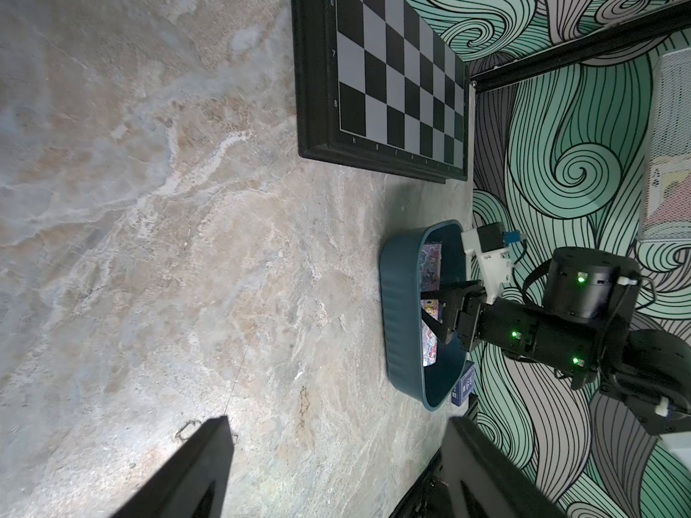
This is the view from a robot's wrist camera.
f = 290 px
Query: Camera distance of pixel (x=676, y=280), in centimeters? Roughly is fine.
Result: 54 centimeters
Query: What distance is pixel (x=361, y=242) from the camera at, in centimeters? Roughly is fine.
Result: 37 centimeters
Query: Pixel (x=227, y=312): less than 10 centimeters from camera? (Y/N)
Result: N
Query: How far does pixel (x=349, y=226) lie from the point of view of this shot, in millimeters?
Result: 352 millimeters
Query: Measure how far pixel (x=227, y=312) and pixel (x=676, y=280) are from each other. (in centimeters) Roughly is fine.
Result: 75 centimeters
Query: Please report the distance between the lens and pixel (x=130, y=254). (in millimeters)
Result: 188 millimeters
